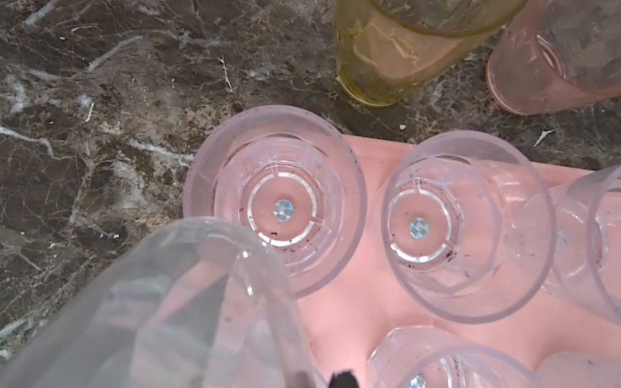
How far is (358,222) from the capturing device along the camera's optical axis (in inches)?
7.77

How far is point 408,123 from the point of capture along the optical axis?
29.5 centimetres

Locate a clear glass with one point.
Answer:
(122, 372)

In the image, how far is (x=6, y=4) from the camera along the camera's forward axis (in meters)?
0.290

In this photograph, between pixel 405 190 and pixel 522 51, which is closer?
pixel 522 51

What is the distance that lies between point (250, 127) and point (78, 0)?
0.606 ft

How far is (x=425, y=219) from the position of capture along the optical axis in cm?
28.5

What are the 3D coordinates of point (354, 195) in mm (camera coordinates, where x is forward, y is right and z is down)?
(204, 21, 0)

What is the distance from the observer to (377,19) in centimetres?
16.2

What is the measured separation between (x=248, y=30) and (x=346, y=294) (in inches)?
7.21

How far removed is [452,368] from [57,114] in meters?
0.303

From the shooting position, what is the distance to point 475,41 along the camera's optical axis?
16.3 centimetres

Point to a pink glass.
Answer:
(573,38)

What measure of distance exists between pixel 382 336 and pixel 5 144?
27.4 centimetres

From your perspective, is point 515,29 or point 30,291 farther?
point 30,291

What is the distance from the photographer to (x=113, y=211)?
284mm

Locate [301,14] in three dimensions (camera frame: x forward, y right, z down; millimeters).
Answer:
(297, -6, -122)

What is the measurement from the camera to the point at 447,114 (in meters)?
0.297
